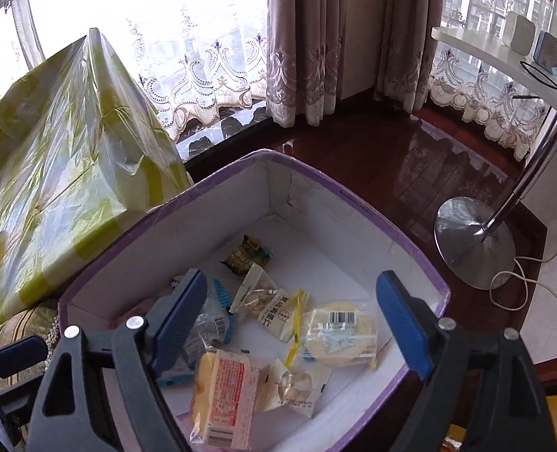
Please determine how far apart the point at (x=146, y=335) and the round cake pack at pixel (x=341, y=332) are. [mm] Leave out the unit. 199
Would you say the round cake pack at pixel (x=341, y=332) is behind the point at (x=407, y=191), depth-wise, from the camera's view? no
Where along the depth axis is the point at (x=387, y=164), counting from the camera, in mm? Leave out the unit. 1138
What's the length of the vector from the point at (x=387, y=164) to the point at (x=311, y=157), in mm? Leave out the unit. 388
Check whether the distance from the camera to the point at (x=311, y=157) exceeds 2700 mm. no
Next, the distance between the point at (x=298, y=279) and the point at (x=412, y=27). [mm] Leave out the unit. 1299
